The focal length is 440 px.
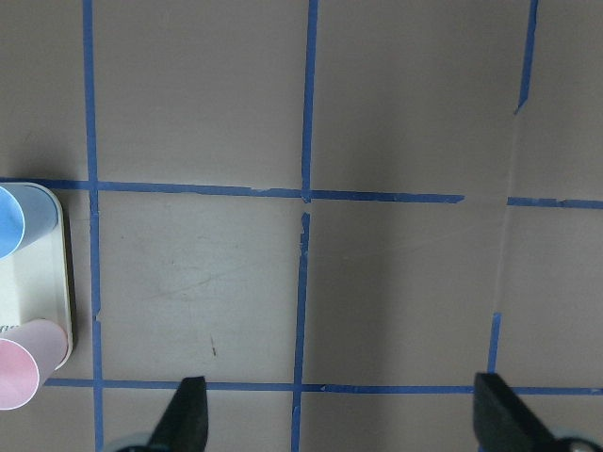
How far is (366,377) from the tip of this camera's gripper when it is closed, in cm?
40.3

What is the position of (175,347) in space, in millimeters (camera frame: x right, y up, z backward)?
(-153, -142, -520)

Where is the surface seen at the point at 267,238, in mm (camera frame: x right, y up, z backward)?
(-43, -13, -505)

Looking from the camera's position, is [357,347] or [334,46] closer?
[334,46]

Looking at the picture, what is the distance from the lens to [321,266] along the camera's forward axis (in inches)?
20.21

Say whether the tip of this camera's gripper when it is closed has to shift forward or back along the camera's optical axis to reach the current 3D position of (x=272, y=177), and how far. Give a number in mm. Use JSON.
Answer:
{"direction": "forward", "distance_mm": 334}

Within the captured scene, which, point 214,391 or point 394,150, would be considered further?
point 214,391

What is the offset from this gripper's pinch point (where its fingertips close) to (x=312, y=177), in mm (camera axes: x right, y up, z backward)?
(-3, 115, -336)

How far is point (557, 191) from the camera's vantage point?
0.51m

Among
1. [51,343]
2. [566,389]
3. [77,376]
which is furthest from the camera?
[566,389]

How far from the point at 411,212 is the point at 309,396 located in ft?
0.84

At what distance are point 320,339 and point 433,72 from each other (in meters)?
0.33

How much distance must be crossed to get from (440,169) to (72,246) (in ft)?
1.41

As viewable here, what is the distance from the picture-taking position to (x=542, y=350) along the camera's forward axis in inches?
21.40

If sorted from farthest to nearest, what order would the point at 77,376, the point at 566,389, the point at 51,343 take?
the point at 566,389
the point at 77,376
the point at 51,343

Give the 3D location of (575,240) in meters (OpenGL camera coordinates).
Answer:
(0.325, -0.015, -0.523)

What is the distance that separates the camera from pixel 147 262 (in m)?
0.50

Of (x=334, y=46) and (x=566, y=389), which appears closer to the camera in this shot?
(x=334, y=46)

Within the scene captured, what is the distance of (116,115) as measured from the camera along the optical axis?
1.563 ft

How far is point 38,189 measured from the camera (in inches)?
18.46

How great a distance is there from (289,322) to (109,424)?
25.4 cm

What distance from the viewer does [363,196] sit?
0.50m

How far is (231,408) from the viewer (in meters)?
0.54

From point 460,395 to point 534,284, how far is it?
0.17m

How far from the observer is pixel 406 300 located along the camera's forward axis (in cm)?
52.5

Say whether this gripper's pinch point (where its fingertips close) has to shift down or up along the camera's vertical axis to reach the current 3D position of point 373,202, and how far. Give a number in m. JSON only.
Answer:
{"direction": "up", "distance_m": 0.086}

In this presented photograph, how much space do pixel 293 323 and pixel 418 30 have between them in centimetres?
36.1
